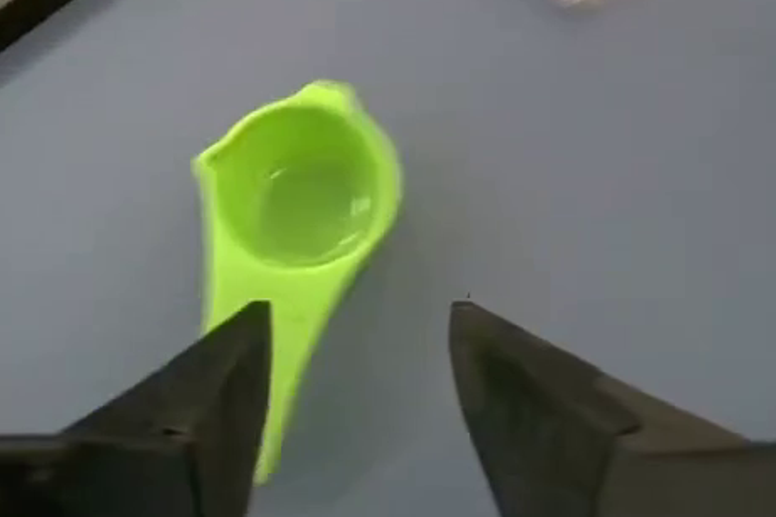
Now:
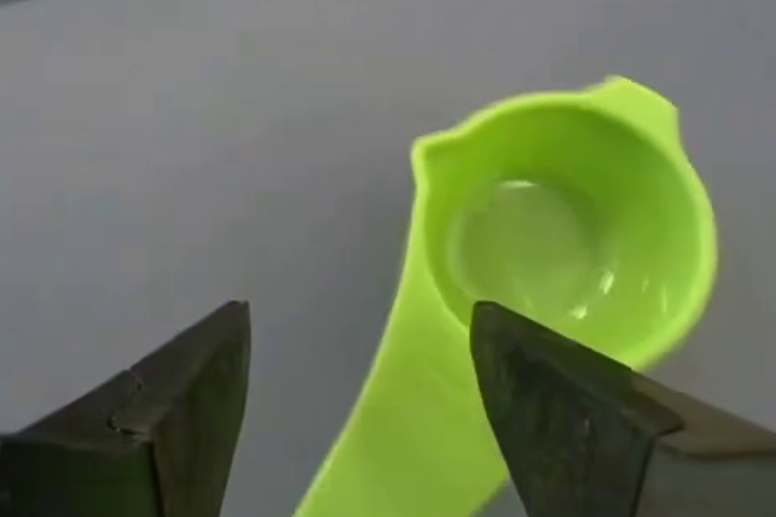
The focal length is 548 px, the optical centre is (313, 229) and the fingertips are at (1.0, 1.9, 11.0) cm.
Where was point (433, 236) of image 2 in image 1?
[231, 213]
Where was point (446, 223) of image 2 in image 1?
[242, 203]
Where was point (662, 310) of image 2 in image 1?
[377, 215]
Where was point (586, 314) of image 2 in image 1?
[355, 236]
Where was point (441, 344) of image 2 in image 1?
[252, 272]
